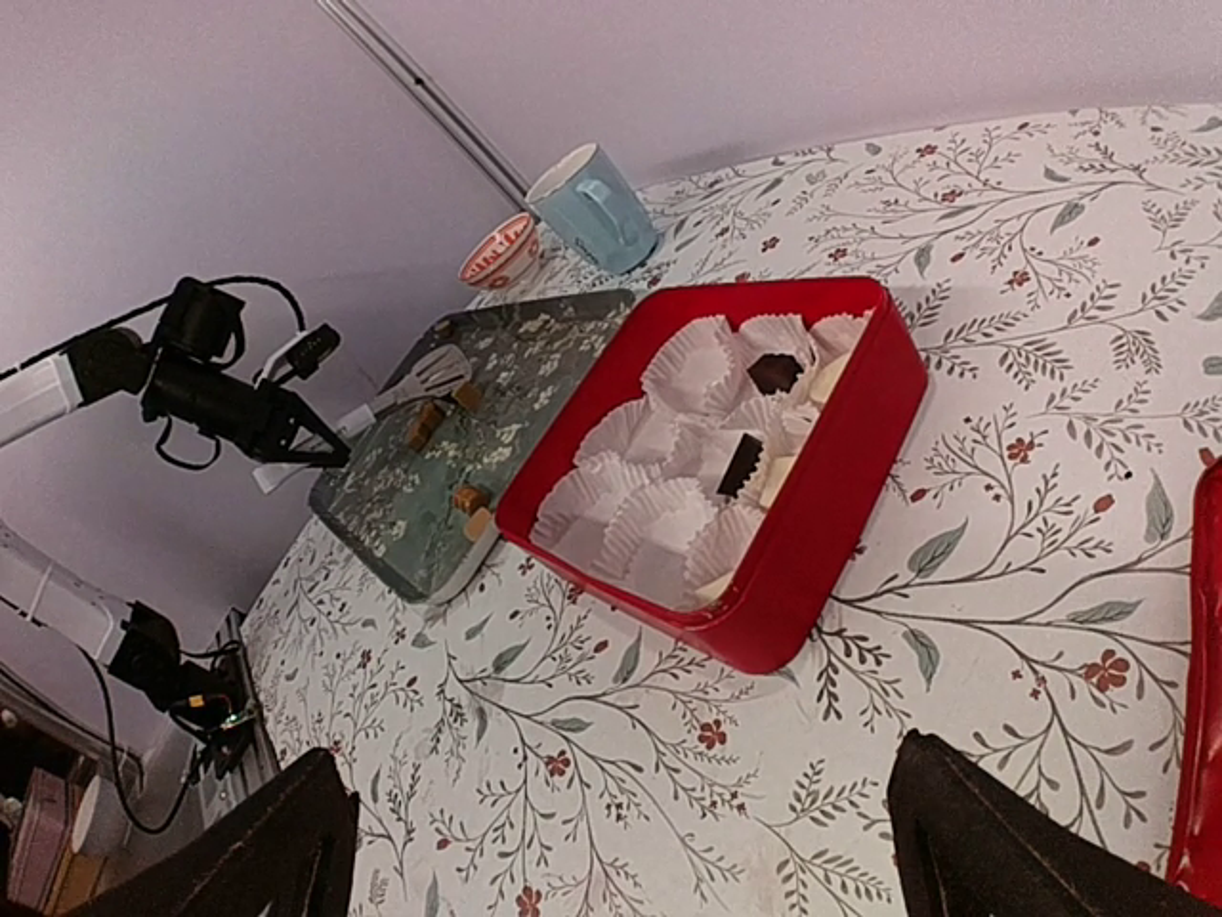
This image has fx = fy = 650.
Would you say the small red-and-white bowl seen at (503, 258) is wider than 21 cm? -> No
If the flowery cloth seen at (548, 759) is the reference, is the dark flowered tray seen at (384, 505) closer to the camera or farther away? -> Farther
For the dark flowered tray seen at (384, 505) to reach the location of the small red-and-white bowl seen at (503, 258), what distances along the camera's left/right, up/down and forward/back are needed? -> Right by 9.9 cm, then up by 27.2 cm, then forward by 9.9 cm
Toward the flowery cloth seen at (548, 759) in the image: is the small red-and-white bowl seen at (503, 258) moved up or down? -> Down
